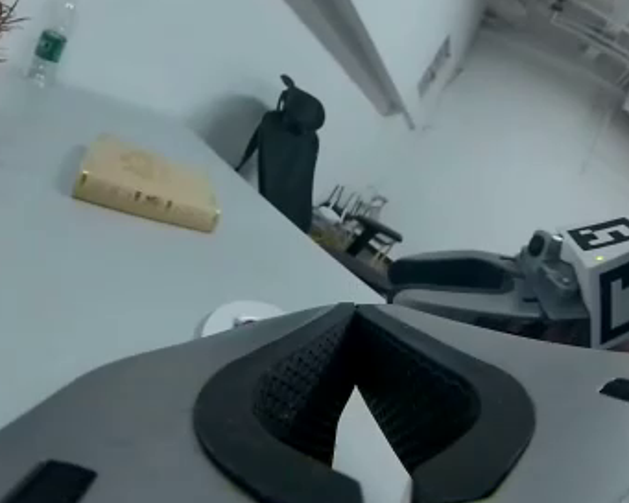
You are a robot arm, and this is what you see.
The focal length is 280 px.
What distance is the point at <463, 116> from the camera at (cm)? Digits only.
240.0
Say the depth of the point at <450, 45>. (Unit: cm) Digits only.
177.8
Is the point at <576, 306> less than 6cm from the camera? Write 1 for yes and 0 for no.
0
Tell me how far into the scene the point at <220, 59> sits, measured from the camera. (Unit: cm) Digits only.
78.6
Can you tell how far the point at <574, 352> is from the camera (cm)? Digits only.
5.8
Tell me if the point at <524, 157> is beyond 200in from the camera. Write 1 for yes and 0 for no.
0
